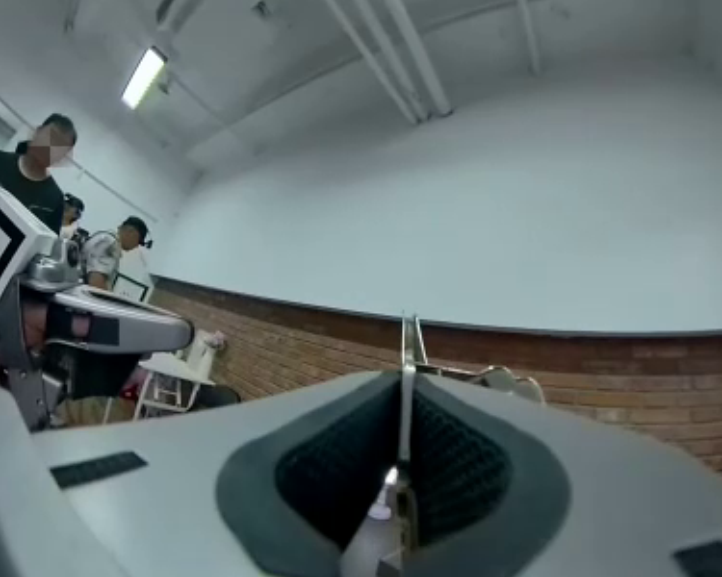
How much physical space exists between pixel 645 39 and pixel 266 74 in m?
2.774

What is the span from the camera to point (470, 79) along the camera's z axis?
1.526 m

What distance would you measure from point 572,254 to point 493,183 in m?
0.512

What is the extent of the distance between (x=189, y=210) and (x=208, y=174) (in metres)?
0.644

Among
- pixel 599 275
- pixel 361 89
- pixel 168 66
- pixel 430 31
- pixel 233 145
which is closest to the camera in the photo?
pixel 599 275

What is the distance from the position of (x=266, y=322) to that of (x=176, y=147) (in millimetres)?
3439

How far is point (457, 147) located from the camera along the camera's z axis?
141.5 centimetres

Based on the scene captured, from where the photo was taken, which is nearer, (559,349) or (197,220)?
(559,349)

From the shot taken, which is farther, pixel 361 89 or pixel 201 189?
pixel 201 189

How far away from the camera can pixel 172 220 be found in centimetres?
389.1

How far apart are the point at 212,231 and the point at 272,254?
4.135ft

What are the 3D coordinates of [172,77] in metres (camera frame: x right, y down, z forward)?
(-1.964, -1.964, 2.194)

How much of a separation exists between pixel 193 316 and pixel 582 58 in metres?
3.670

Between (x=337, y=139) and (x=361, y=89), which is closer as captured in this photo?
(x=361, y=89)

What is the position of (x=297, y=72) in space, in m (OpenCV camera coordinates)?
(-0.561, -1.686, 1.910)

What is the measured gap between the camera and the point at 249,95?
7.561 feet

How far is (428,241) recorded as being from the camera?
131.0cm

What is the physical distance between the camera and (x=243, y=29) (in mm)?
1375

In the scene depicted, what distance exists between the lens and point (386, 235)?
4.843 ft

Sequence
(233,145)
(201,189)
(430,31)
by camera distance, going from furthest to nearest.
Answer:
(201,189)
(233,145)
(430,31)

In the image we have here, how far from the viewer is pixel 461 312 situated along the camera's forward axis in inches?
43.50

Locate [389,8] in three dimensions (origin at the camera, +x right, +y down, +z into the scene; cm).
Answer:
(10.3, -139.8, 104.5)

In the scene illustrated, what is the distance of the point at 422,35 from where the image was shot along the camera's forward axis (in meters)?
1.333
